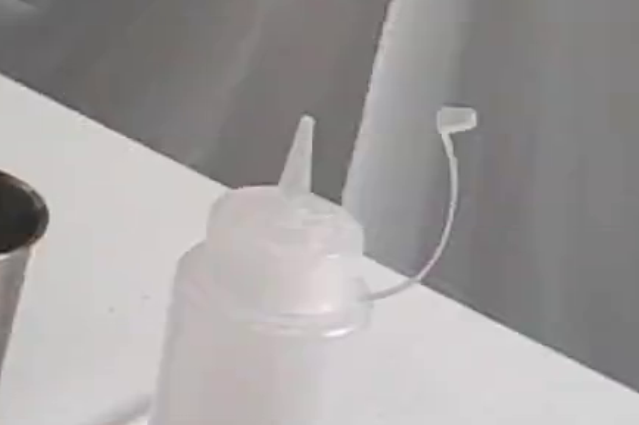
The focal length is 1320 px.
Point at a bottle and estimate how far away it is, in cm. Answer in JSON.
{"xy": [259, 363], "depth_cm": 42.8}
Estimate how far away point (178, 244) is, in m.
0.795
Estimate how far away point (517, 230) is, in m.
1.415
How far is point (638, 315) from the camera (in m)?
1.349
